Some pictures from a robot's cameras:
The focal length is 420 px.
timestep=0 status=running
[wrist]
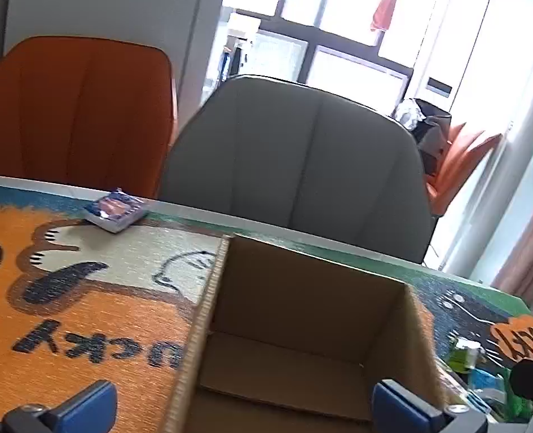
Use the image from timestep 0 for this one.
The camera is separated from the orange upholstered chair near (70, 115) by 31.3 in.
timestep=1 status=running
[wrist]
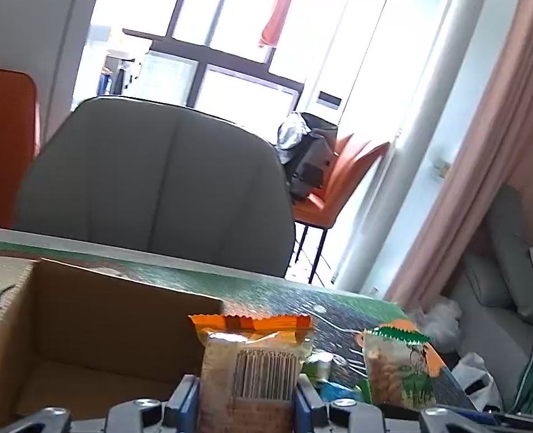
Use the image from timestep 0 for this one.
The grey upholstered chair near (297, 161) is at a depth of 29.6 in.
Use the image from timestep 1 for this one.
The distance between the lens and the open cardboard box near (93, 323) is 12.1 in.
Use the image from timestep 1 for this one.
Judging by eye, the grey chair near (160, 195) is 28.8 in from the camera.
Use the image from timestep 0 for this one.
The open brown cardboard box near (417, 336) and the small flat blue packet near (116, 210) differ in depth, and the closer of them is the open brown cardboard box.
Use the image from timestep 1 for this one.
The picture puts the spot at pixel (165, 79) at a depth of 120.8 in.
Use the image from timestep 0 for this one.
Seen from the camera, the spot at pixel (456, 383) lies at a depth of 14.0 in.
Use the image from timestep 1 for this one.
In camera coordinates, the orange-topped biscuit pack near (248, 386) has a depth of 5.1 in.
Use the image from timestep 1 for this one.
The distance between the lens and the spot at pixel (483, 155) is 69.1 in.
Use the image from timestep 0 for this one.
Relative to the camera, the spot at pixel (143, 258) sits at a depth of 17.1 in.
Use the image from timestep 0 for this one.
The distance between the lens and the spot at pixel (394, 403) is 4.5 in.
